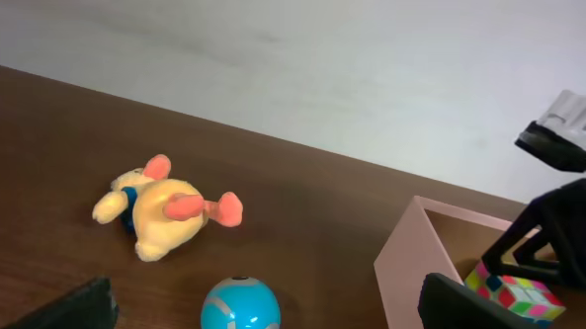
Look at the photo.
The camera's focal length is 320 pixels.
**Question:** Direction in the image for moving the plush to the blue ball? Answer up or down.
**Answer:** down

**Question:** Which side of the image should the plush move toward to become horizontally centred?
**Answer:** right

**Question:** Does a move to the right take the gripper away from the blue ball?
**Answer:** Yes.

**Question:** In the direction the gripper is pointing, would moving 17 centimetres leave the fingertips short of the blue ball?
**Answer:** No.

